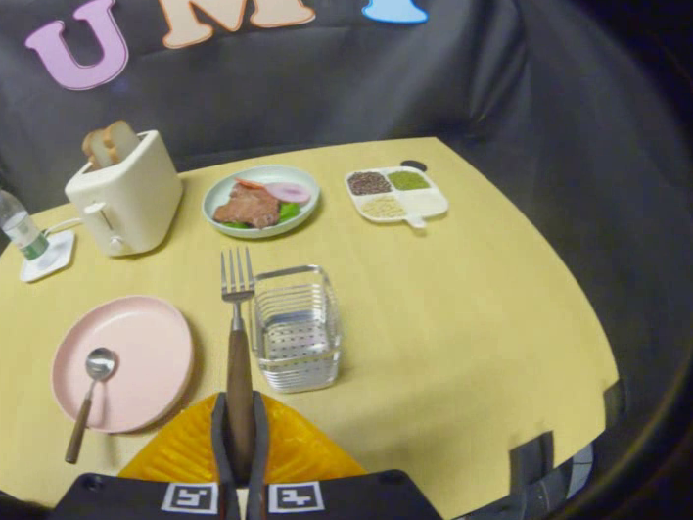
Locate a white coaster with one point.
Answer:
(48, 256)

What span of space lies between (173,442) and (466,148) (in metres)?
1.00

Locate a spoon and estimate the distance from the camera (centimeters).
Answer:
(89, 400), 23.7 centimeters

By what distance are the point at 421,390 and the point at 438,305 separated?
0.13 meters

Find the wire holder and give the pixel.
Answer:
[297,328]

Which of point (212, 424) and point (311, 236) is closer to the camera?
point (212, 424)

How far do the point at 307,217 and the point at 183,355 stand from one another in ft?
1.07

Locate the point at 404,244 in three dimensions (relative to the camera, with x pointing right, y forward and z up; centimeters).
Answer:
(9.1, 48.7, 2.7)

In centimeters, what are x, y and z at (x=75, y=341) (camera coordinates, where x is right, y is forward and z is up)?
(-35.3, 30.3, -12.9)

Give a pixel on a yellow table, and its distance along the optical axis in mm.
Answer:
(471, 346), 352 mm

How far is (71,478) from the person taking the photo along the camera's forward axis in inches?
6.75

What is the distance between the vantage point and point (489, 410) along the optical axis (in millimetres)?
286

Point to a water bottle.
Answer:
(15, 220)

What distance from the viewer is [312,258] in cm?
46.4

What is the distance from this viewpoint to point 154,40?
0.49 metres

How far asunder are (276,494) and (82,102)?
3.198 ft

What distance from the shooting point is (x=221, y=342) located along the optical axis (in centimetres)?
35.0

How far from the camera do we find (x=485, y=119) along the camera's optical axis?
31.52 inches

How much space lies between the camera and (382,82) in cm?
71.5

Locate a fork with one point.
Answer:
(237, 326)

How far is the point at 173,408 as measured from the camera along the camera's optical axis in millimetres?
275

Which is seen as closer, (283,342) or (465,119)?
(283,342)

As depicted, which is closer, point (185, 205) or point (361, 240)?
point (361, 240)
